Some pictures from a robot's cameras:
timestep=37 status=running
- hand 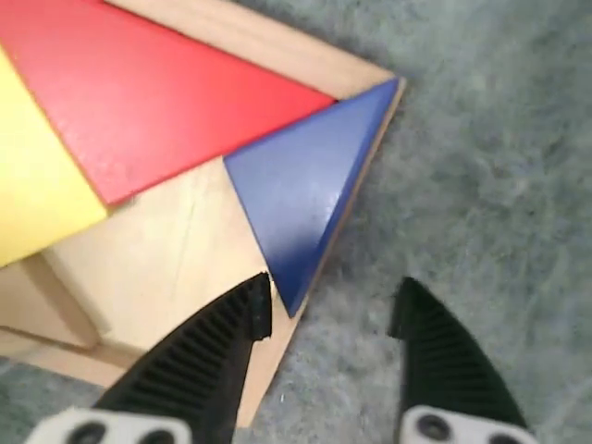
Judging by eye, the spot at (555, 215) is 12.7 cm from the camera.
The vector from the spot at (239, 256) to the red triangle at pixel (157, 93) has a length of 5.2 cm.
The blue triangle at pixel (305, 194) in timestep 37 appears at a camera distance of 11.0 cm.
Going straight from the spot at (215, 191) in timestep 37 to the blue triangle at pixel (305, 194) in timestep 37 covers 2.9 cm.
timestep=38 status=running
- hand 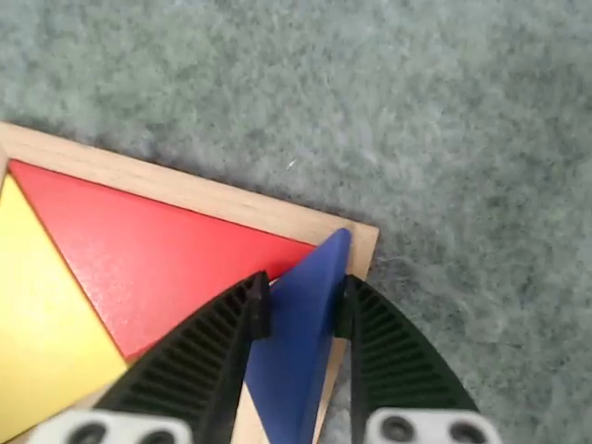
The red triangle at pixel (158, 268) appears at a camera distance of 12.4 cm.
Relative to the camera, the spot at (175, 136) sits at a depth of 13.0 cm.
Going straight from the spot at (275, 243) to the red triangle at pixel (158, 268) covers 3.5 cm.
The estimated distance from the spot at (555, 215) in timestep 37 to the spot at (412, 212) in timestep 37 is 4.3 cm.
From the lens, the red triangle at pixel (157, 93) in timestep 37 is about 10.4 cm away.
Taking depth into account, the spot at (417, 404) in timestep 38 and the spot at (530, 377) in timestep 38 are 7.9 cm apart.
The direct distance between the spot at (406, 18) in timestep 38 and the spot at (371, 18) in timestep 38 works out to 1.1 cm.
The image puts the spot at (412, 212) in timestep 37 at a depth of 12.7 cm.
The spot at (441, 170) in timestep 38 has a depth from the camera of 13.1 cm.
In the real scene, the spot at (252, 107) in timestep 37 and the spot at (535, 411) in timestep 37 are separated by 14.7 cm, point to point.
